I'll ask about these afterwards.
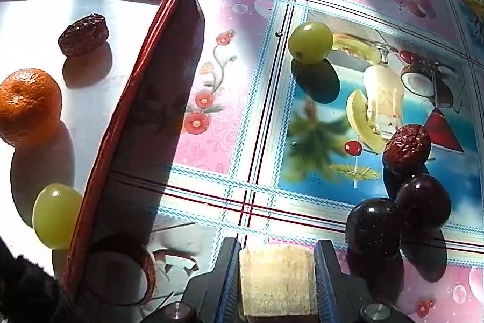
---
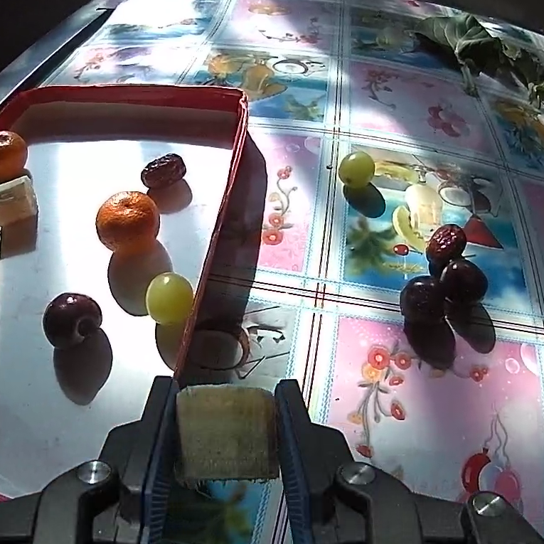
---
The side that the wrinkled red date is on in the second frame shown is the left.
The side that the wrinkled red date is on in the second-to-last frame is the right.
